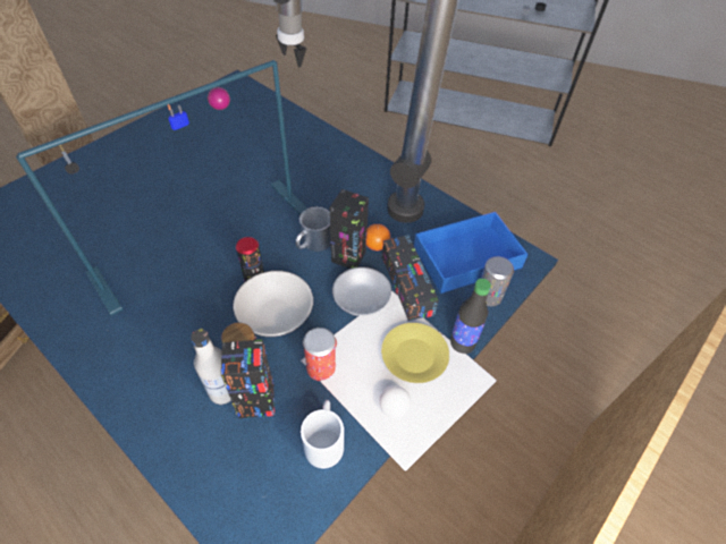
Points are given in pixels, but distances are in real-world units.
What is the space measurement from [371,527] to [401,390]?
27.06 inches

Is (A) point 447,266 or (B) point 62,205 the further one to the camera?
(B) point 62,205

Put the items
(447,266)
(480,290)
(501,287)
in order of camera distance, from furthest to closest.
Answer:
(447,266), (501,287), (480,290)

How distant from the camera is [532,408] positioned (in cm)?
176.6

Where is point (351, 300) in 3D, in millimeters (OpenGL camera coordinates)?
(-29, -72, -1272)

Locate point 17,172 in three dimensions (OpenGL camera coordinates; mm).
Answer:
(-1625, 467, -2419)

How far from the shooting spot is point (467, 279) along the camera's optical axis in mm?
1299

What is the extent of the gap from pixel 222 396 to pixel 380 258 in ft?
1.752

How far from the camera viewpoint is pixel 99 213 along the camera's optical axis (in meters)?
1.438

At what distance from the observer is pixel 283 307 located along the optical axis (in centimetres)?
125.6

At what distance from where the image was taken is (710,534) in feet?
5.040

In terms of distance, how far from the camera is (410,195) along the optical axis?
1390 millimetres

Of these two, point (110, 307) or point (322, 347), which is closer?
point (322, 347)

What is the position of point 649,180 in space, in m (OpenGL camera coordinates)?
(1.397, 0.445, -2.508)

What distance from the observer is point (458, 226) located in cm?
138.8

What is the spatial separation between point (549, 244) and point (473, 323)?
1.302 meters

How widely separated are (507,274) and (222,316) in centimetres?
68.2

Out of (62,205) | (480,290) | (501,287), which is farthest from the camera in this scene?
(62,205)

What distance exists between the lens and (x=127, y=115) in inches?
40.04

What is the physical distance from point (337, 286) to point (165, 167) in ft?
2.326

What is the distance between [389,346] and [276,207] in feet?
1.804

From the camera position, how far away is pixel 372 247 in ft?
4.437
